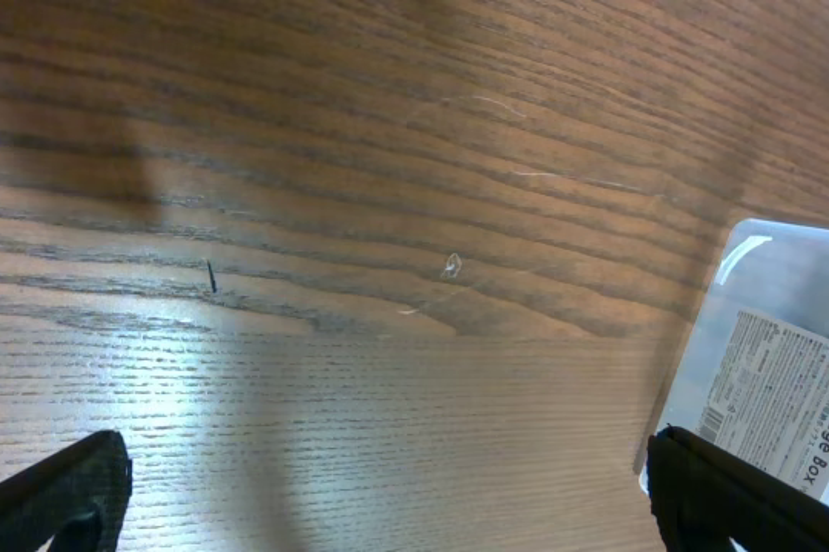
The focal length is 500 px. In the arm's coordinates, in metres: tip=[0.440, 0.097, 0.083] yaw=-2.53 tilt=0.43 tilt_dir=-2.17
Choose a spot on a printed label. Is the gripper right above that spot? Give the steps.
Printed label: pixel (794, 385)
Spot straight below the gripper: (303, 296)
Error right in the image: about 0.192 m
Error up in the image: about -0.044 m
Image right, in the arm's axes = (cos(yaw), sin(yaw)) = (cos(-2.53), sin(-2.53)) = (-0.819, -0.574)
Image up, in the arm's axes = (-sin(yaw), cos(yaw)) = (0.574, -0.819)
Move = error right * image right + error up * image up = 0.192 * (-0.819, -0.574) + (-0.044) * (0.574, -0.819) = (-0.183, -0.074) m
Goal = tip + move = (0.440, 0.097) + (-0.183, -0.074) = (0.257, 0.023) m
Length of the move = sqrt((-0.183)^2 + (-0.074)^2) = 0.197 m
Lined up (within 0.02 m)? 0.197 >= 0.02, so no
